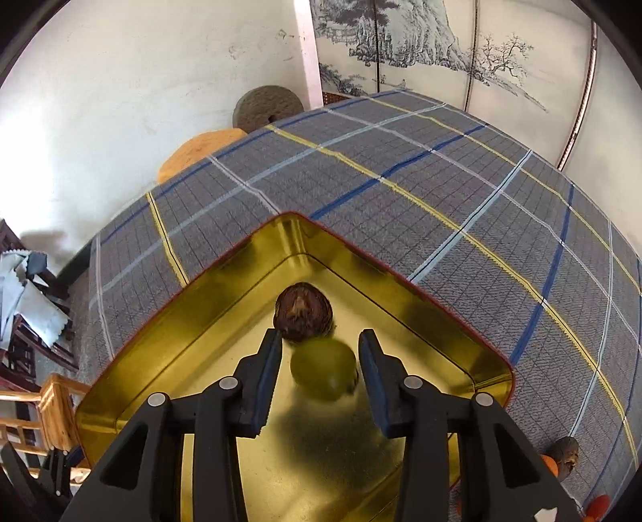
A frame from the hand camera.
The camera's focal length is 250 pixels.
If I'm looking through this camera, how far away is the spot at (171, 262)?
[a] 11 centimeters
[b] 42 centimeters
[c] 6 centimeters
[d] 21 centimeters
d
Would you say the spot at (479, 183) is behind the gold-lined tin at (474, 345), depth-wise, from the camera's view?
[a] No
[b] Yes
b
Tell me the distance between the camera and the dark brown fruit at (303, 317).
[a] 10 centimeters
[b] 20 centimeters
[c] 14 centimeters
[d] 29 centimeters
c
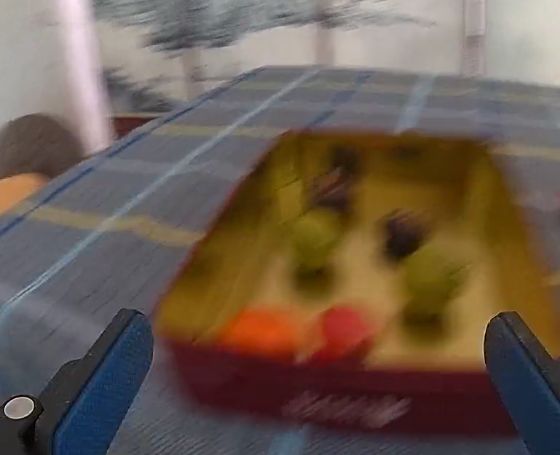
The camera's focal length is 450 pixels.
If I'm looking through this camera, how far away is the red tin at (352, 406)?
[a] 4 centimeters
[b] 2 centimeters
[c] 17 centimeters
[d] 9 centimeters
c
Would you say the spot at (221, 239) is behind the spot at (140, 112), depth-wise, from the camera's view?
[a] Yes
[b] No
b
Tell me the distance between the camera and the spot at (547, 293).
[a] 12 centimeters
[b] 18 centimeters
b
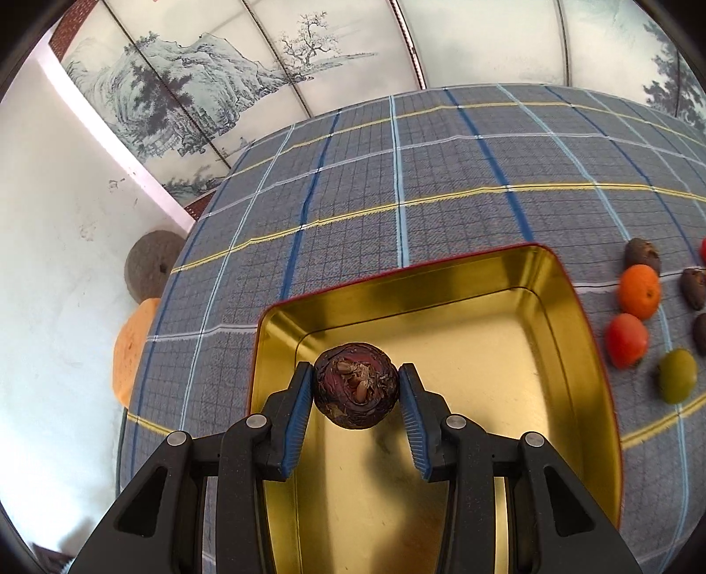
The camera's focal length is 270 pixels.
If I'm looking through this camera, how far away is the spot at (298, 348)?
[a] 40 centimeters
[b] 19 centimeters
b
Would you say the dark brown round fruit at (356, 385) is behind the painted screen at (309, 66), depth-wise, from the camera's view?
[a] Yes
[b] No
b
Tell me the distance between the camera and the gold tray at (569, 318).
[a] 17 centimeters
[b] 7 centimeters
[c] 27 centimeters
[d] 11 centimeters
d
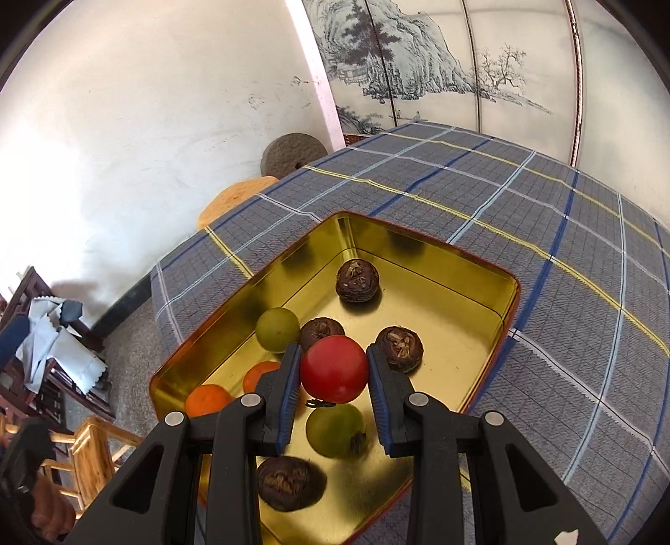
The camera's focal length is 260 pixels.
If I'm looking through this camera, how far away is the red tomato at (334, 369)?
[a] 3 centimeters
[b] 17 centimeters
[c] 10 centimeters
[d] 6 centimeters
c
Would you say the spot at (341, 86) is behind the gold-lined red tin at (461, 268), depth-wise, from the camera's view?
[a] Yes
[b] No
a
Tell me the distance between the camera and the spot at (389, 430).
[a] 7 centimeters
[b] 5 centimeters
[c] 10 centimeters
a
